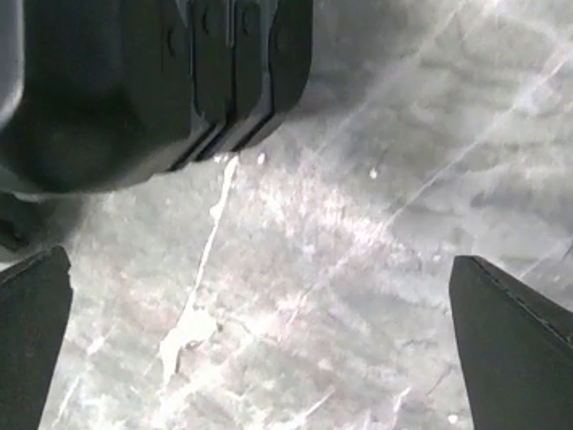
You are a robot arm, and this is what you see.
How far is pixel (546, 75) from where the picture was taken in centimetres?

Approx. 17.6 centimetres.

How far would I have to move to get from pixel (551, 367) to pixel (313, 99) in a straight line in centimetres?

Approx. 12.6 centimetres.

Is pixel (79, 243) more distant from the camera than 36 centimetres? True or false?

False.

